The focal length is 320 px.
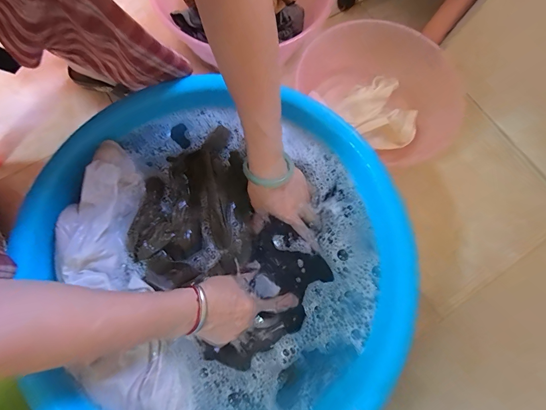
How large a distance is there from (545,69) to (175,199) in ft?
2.603

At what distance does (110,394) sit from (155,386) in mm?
50

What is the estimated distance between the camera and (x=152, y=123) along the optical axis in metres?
0.462

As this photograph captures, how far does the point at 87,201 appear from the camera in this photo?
0.387 metres

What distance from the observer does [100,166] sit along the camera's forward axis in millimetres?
387

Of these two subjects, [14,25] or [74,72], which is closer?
[14,25]

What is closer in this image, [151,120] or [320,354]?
[320,354]

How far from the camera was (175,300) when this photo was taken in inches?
13.73

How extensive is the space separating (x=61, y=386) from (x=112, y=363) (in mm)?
54

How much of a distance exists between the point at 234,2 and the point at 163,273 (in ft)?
1.048

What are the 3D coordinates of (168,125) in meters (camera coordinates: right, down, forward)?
(-0.159, -0.122, 0.465)

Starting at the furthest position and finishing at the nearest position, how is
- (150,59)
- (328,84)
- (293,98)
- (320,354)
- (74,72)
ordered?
1. (328,84)
2. (74,72)
3. (293,98)
4. (320,354)
5. (150,59)

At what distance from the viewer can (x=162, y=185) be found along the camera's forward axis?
440 mm

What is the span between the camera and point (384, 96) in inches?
24.45

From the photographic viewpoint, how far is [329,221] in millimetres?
460

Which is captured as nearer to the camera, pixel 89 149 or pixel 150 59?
pixel 150 59

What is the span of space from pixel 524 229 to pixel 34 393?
808 millimetres

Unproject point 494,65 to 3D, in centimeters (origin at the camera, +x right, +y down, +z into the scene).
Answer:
(54.2, -34.6, 80.1)

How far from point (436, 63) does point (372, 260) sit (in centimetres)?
39.3

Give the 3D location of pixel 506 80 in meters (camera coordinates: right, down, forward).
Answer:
(0.558, -0.302, 0.785)

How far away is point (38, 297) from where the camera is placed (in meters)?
0.251

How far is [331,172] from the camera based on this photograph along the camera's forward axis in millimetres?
466

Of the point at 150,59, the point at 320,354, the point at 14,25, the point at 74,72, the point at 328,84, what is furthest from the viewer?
the point at 328,84
